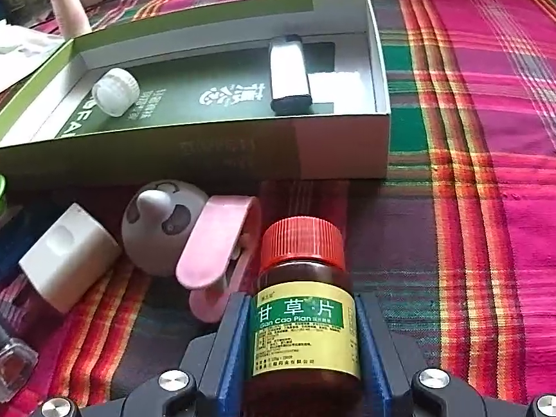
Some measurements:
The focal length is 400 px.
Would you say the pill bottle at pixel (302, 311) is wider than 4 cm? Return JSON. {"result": false}
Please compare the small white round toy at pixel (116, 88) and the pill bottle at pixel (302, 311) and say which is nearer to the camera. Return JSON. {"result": "pill bottle"}
